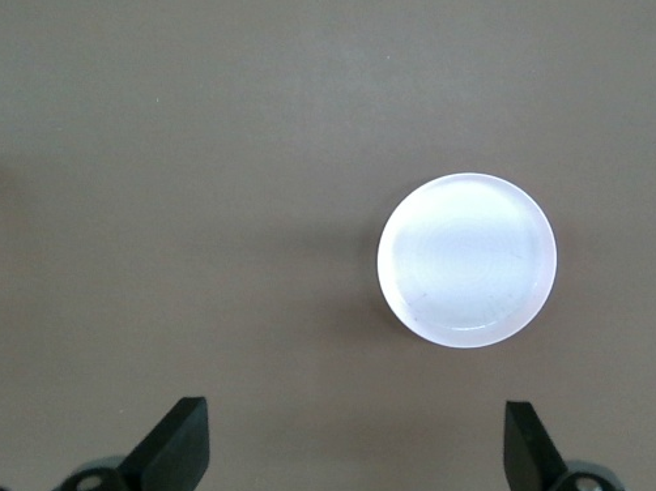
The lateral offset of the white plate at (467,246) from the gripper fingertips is 9.2cm to the right.
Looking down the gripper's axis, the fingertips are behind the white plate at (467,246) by 37.6cm.
